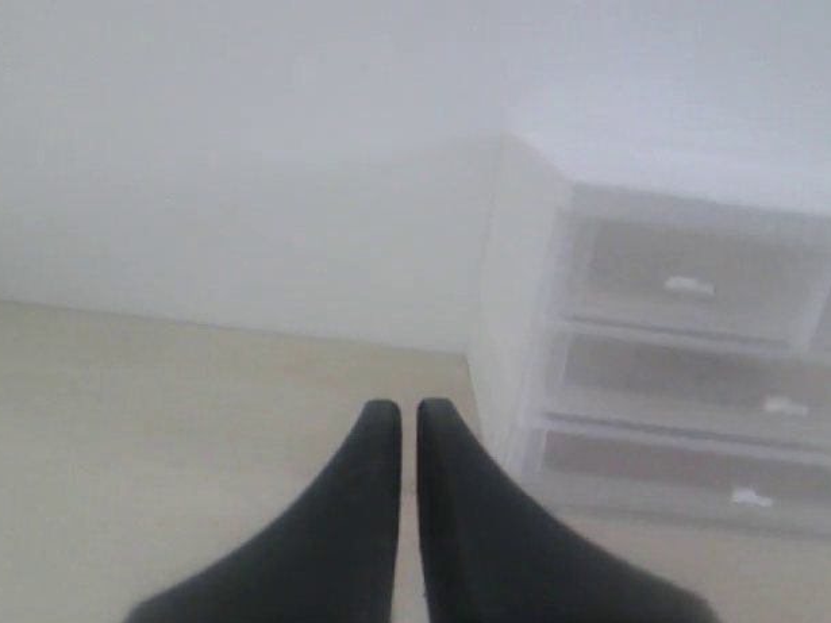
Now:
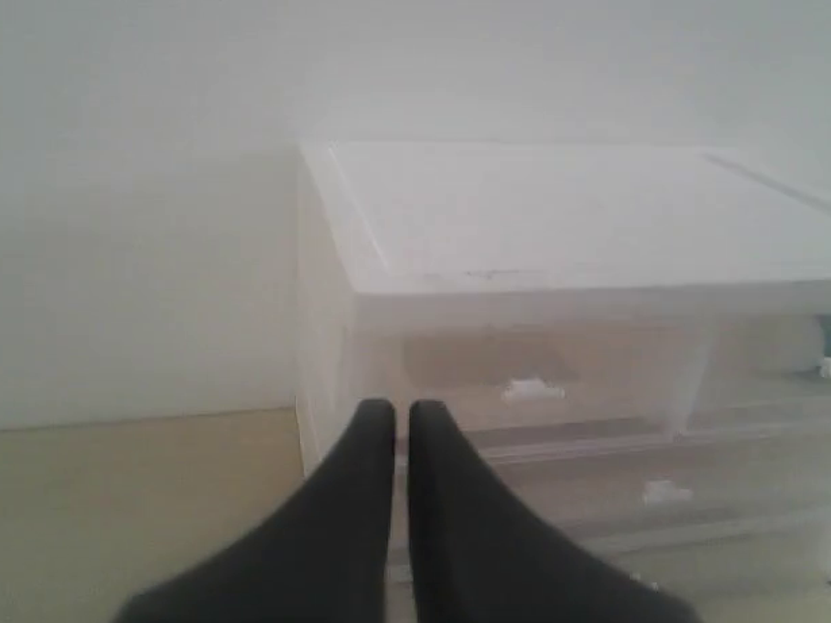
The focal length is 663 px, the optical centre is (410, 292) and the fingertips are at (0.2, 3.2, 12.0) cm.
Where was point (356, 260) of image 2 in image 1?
[568, 171]
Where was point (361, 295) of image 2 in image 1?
[576, 183]
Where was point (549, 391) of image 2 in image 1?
[701, 288]
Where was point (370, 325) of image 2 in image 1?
[581, 207]
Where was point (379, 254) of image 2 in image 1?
[584, 172]
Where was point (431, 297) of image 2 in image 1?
[628, 189]
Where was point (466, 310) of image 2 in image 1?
[652, 203]
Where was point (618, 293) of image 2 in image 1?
[766, 211]
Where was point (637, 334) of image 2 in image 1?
[776, 255]
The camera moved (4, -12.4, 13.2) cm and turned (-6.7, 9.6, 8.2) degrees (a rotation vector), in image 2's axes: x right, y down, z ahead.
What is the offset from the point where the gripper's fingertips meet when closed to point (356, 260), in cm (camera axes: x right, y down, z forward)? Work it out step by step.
In image 1: (568, 171)
Lens distortion: small
Corrected for the turn = (568, 171) rotated by (6.7, -9.6, -8.2) degrees = (433, 79)
Disparity in y = 79 - 260 = -181 px
Pixels from centre = 79 - 292 = -213 px
Depth = (focal length * move down - pixels from centre * move ahead) / disparity = (663 * (-12.4) - (-213) * 13.2) / (-181) = (-8221.2 - (-2811.6)) / (-181) = -5409.6 / (-181) = 29.9 cm
Right of the camera = (x - centre x) * depth / focal length = (356 - 410) * 29.9 / 663 = -2.4 cm
Down from the camera = (y - centre y) * depth / focal length = (260 - 292) * 29.9 / 663 = -1.4 cm
Offset = (right, down, depth) - fingertips = (-2.4, -1.4, 29.9) - (0.2, 3.2, 12.0) = (-2.6, -4.6, 17.9) cm
Between the fingers? no
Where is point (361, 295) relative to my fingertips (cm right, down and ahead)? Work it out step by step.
In image 1: (576, 183)
Lens distortion: small
Corrected for the turn = (576, 183) rotated by (6.7, -9.6, -8.2) degrees = (442, 90)
Disparity in y = 90 - 295 = -205 px
Pixels from centre = 90 - 292 = -202 px
Depth = (focal length * move down - pixels from centre * move ahead) / disparity = (663 * (-12.4) - (-202) * 13.2) / (-205) = (-8221.2 - (-2666.4)) / (-205) = -5554.8 / (-205) = 27.1 cm
Right of the camera = (x - centre x) * depth / focal length = (361 - 410) * 27.1 / 663 = -2.0 cm
Down from the camera = (y - centre y) * depth / focal length = (295 - 292) * 27.1 / 663 = 0.1 cm
Offset = (right, down, depth) - fingertips = (-2.0, 0.1, 27.1) - (0.2, 3.2, 12.0) = (-2.2, -3.1, 15.1) cm
Between the fingers? no
